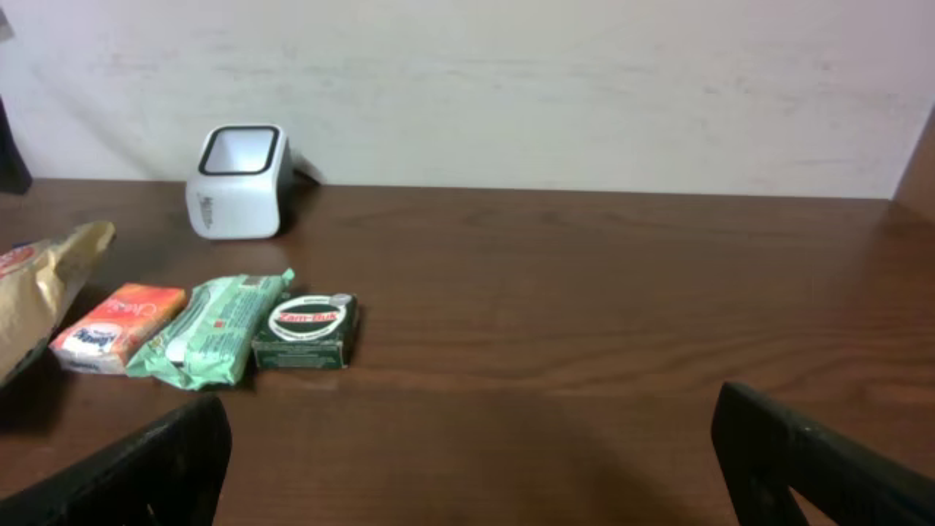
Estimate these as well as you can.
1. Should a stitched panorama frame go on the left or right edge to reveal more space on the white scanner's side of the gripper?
left
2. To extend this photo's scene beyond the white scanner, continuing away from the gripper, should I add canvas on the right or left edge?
left
